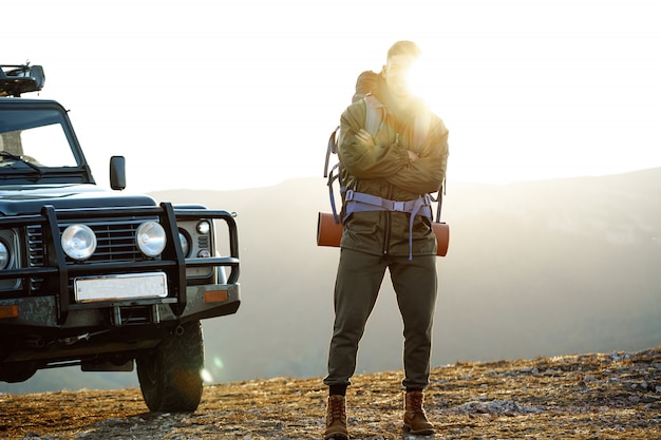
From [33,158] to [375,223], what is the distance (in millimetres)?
3570

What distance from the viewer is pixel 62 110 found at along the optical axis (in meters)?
8.16

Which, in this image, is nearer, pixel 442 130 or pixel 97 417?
pixel 442 130

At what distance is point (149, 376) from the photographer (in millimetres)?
7367

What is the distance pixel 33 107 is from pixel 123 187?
105cm

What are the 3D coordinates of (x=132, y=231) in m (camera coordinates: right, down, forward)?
(-1.36, 0.08, 6.35)

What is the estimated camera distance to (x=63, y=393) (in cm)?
984

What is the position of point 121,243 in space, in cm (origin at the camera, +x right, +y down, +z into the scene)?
(-143, 16, 632)

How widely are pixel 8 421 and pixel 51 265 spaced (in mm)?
2297

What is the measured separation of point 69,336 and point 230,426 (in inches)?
49.4

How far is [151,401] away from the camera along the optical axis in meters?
7.34

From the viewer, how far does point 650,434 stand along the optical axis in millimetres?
5398

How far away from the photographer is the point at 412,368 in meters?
5.63

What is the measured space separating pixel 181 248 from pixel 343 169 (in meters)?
1.41

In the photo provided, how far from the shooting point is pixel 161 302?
6.21 m

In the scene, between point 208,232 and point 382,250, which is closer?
point 382,250

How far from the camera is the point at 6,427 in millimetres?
7246

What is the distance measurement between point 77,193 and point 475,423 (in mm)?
3276

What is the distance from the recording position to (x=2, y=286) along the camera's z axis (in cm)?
593

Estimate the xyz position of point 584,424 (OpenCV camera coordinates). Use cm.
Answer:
(161, 130, 586)

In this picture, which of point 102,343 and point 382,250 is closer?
point 382,250
